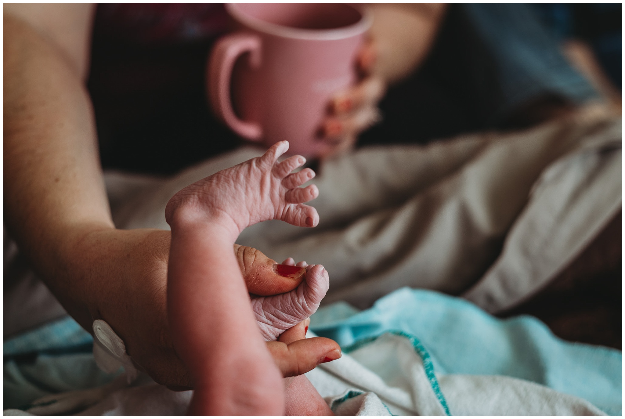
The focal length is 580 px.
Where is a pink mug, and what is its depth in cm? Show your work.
Position in the image: (284, 69)
Opposite edges: (229, 125), (348, 5)
Size in the image = sqrt((348 - 229)^2 + (125 - 5)^2) = 169 px
Physical size ≈ 11.5 cm
Depth = focal length * physical size / size in the image = 580 * 11.5 / 169 = 39.5 cm
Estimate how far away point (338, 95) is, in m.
0.422
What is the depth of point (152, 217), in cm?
33.6
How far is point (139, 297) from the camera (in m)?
0.228
